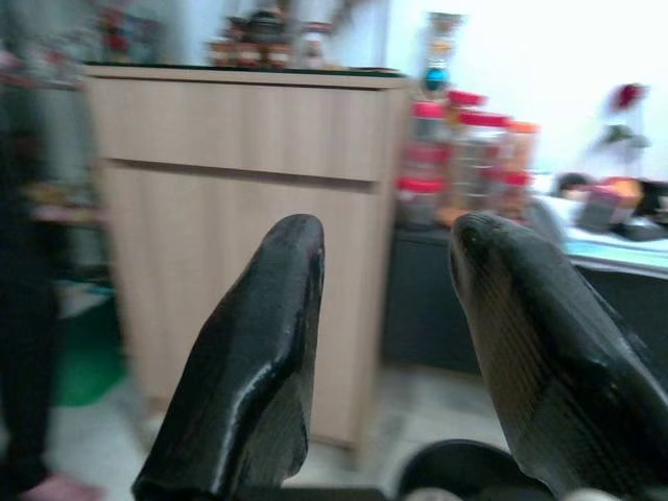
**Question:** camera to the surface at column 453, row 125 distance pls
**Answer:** 911 mm

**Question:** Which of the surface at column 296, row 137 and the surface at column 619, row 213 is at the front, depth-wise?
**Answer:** the surface at column 296, row 137

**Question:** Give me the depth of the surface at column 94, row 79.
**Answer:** 790 mm

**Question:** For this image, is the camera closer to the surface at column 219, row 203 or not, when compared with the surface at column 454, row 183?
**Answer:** yes

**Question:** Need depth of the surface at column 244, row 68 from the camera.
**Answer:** 722 mm

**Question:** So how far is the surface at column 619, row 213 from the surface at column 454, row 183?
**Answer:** 328 mm

